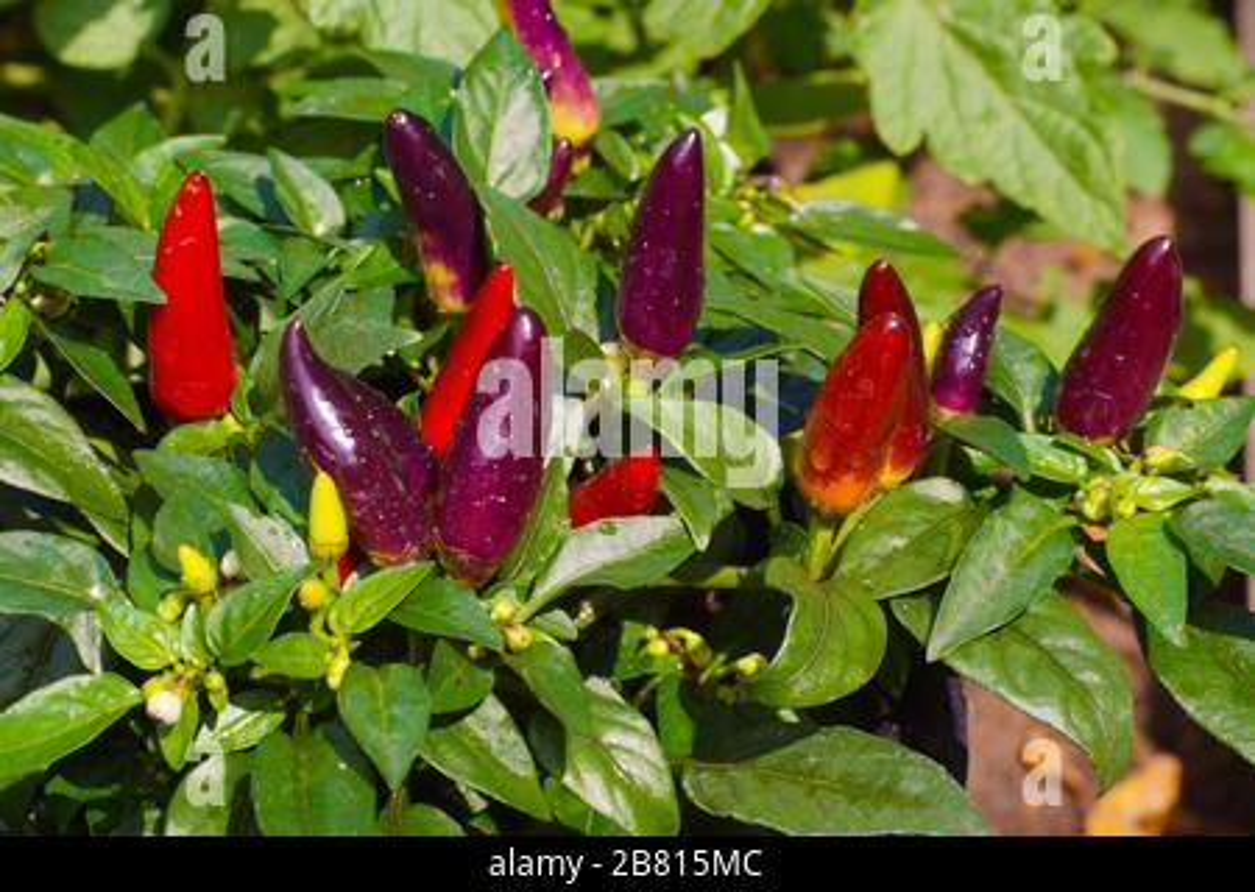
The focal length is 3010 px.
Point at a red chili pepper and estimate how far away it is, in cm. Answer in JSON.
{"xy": [191, 310], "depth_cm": 46.0}
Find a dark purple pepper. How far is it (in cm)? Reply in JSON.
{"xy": [495, 455], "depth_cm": 42.5}
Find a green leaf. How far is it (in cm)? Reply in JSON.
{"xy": [835, 790], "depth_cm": 44.7}
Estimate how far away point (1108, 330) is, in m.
0.463
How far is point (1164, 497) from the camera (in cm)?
45.6
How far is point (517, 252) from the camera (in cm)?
46.6
